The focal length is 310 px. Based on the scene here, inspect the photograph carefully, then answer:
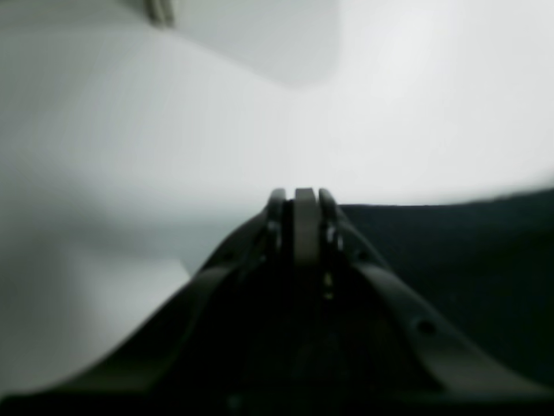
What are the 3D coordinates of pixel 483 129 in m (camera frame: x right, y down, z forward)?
(0.208, -0.079, 0.301)

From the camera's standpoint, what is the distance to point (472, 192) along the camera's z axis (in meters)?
0.277

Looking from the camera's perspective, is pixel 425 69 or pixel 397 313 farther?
pixel 425 69

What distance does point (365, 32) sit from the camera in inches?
13.72

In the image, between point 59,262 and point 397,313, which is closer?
point 397,313

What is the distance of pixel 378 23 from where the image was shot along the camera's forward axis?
35.3 cm

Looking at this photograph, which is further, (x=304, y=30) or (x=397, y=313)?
(x=304, y=30)

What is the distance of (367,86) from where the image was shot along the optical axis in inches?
12.60

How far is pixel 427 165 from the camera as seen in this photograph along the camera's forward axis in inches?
11.27

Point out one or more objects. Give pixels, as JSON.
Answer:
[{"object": "T-shirt", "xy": [499, 278]}]

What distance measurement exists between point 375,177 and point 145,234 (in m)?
0.203

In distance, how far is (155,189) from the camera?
0.278m

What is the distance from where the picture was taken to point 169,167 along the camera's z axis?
28.6cm

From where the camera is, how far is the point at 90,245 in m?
0.261

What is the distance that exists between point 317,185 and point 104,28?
0.290 metres

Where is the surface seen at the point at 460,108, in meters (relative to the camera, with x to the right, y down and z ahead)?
(0.189, -0.102, 0.310)

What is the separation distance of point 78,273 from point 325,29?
1.117 feet

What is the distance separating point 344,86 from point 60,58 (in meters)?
0.290
